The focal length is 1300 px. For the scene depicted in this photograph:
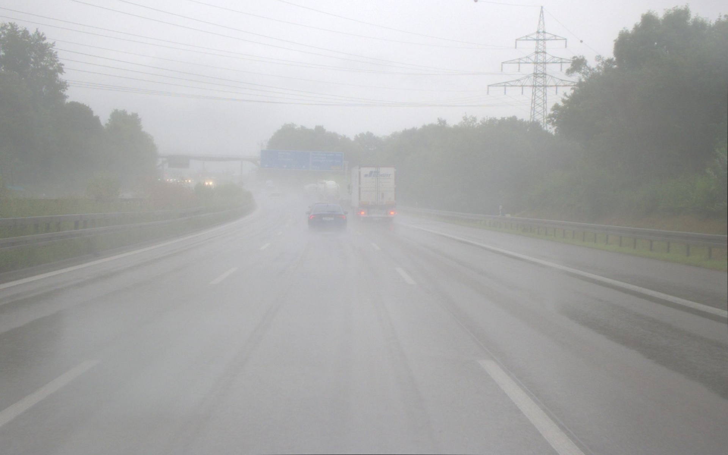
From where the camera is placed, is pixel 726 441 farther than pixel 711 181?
No

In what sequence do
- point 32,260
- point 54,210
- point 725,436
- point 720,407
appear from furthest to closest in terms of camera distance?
point 54,210, point 32,260, point 720,407, point 725,436

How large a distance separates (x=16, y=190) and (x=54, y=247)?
5658 mm

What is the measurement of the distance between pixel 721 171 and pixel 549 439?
38.2 meters

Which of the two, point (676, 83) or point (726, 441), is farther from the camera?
point (676, 83)

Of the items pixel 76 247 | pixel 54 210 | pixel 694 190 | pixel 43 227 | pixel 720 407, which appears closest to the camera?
pixel 720 407

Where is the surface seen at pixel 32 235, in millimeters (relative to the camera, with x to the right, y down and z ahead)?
(-7596, 295, 30028)

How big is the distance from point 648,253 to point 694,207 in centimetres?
1566

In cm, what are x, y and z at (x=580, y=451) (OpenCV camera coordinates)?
(134, 139, 798)

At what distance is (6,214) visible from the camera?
3126cm

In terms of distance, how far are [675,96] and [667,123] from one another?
760 centimetres

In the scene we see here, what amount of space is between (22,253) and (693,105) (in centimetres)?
3755

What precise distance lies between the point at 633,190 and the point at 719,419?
5675cm

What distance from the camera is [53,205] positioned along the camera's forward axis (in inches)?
1401

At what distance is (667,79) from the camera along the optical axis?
56.9 metres

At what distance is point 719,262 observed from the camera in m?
31.4

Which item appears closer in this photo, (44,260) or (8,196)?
(44,260)

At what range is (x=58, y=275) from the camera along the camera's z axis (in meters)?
26.5

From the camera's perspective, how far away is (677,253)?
35007 millimetres

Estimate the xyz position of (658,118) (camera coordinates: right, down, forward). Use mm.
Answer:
(14994, -5204, 65508)

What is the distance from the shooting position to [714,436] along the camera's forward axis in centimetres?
851

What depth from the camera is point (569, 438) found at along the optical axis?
847 centimetres

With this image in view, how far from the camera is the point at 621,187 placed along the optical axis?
65.3 metres
